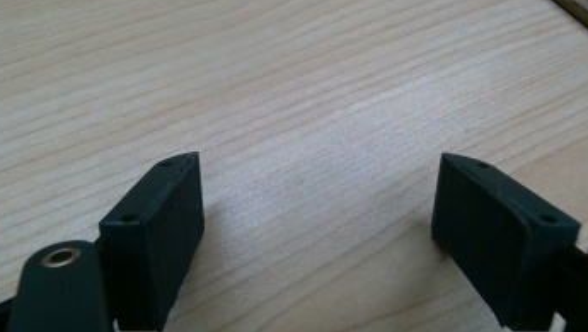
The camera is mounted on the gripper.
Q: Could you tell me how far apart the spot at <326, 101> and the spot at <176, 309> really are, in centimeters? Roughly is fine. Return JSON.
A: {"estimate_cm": 8}
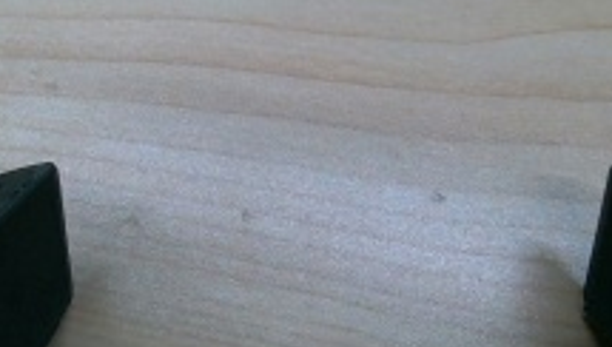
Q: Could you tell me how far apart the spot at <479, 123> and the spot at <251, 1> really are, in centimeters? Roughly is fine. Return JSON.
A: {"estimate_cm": 5}
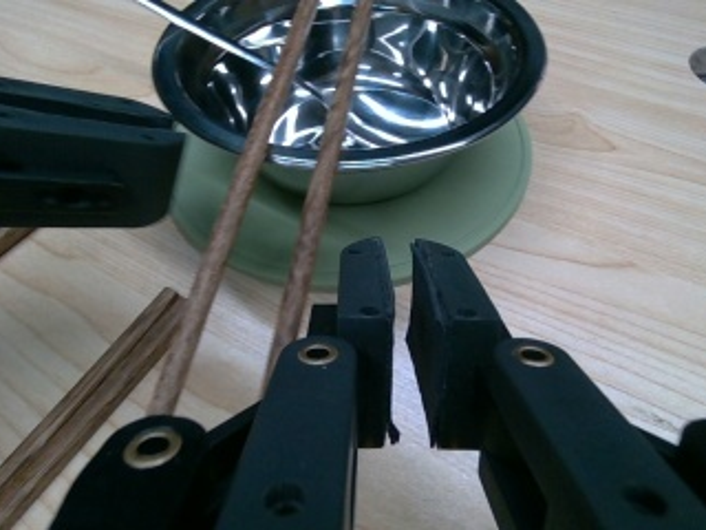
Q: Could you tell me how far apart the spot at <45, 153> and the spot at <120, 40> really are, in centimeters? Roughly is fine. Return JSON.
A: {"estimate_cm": 22}
